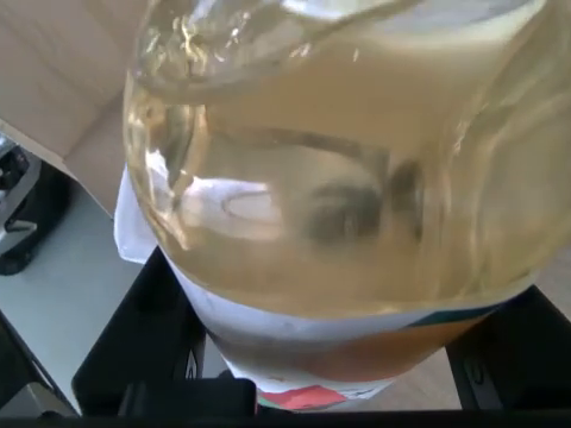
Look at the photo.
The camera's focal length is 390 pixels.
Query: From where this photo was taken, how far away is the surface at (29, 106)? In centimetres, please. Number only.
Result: 65
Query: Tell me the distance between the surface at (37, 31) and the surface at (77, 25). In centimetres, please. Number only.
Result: 6
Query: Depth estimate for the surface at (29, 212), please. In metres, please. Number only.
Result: 1.68
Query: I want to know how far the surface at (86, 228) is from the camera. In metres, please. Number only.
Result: 1.78
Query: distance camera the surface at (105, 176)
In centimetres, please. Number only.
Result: 67
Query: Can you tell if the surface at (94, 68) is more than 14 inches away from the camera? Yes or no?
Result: Yes.
